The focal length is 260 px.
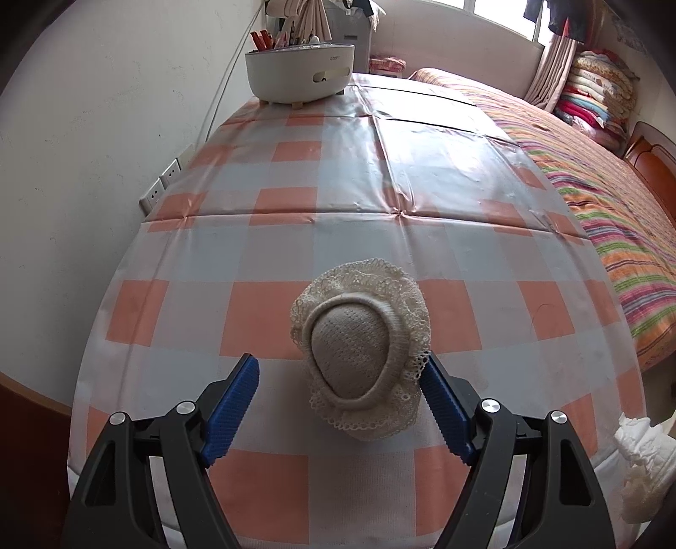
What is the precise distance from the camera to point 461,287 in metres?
0.176

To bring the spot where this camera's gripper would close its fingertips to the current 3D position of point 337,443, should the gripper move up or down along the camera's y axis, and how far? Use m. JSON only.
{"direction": "down", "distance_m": 0.048}

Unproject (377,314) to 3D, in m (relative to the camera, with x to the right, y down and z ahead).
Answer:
(0.017, 0.012, 0.110)

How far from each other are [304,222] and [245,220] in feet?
0.173

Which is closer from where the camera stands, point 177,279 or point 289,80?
point 177,279

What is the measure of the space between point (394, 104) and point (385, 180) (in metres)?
0.301

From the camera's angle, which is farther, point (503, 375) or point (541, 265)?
point (541, 265)

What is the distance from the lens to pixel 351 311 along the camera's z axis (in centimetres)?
11.3

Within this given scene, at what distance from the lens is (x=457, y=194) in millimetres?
240

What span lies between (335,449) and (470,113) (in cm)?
65.2

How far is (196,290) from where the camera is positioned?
0.553 feet

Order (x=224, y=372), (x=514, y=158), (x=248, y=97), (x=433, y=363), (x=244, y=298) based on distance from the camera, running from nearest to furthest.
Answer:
(x=433, y=363)
(x=224, y=372)
(x=244, y=298)
(x=514, y=158)
(x=248, y=97)

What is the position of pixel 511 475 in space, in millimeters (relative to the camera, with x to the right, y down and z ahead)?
(107, 117, 100)

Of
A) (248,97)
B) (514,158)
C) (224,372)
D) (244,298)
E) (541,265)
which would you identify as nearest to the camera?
(224,372)

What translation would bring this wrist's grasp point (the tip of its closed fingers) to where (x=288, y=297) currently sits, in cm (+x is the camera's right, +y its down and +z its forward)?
(-3.2, -2.8, 3.7)

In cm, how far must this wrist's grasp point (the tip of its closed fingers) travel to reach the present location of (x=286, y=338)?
3.8

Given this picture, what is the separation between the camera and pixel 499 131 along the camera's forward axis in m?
0.393

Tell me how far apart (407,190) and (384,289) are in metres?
0.163

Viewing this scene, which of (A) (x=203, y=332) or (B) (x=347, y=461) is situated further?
(A) (x=203, y=332)

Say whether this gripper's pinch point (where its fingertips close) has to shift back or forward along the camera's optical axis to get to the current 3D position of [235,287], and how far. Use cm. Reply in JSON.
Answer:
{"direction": "forward", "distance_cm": 4.1}

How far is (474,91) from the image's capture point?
25.44 inches

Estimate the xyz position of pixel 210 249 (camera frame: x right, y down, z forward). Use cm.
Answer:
(-10.3, -3.0, 19.0)

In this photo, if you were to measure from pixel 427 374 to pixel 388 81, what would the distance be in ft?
2.468

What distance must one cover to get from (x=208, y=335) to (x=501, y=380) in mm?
193

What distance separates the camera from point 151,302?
0.161 m

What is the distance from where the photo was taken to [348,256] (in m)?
0.188

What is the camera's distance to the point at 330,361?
0.360 ft
